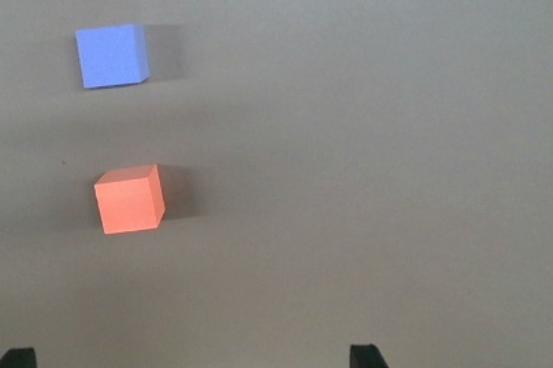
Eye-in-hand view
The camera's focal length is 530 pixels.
**If the image is read out row by row starting from the top, is the orange block located at (126, 193) reached before the blue block located at (111, 51)?**
no

**If this image were a map with north pointing up, which of the orange block located at (126, 193) or the blue block located at (111, 51) would lie further north?**
the blue block

